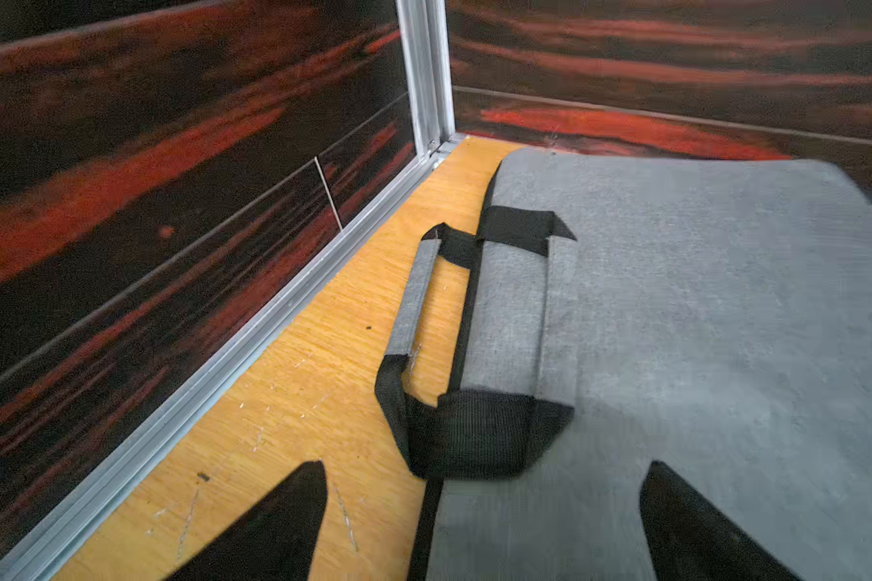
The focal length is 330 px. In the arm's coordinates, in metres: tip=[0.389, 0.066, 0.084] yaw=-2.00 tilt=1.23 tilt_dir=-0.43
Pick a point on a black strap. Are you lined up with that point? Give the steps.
Black strap: at (472, 433)
Going straight down, the gripper lands at: (470, 508)
Gap right in the picture ≈ 0.001 m
Gap up in the picture ≈ 0.027 m
Picture right, in the arm's axes = (cos(yaw), sin(yaw)) = (cos(-2.00), sin(-2.00)) = (-0.416, -0.909)
Picture up, in the arm's axes = (-sin(yaw), cos(yaw)) = (0.909, -0.416)
Move = gap right · picture right + gap up · picture up = 0.001 · (-0.416, -0.909) + 0.027 · (0.909, -0.416) = (0.024, -0.012) m
Goal = tip + move = (0.389, 0.066) + (0.024, -0.012) = (0.413, 0.054) m
Distance to move = √(0.024² + (-0.012)²) = 0.027 m
Lined up (within 0.02 m)? 0.027 ≥ 0.02, so no
